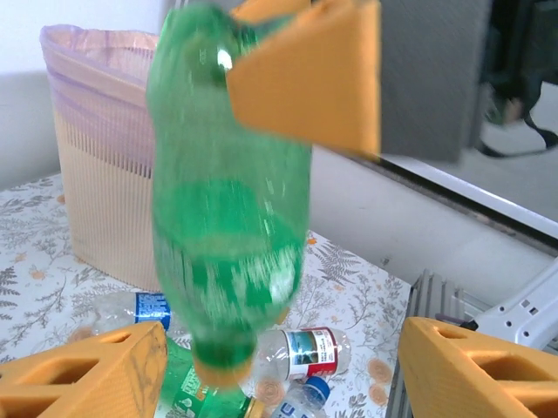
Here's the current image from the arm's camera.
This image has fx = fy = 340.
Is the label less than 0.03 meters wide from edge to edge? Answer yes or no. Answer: No.
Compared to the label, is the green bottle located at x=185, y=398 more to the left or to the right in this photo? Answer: Left.
